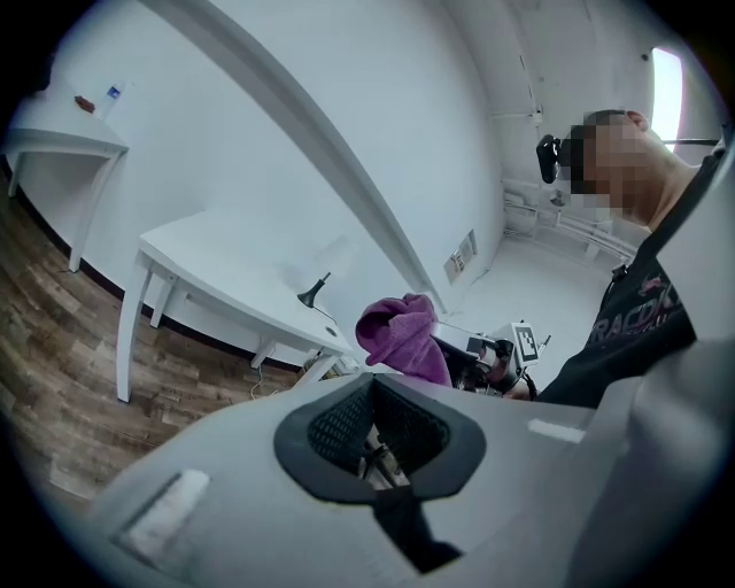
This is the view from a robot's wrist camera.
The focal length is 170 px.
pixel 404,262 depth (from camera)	1.50 metres
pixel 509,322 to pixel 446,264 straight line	1.11 metres
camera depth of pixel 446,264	1.65 metres
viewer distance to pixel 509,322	1.74 metres
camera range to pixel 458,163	1.13 metres
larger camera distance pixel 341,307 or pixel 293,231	Pixel 341,307
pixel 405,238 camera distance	1.21 metres
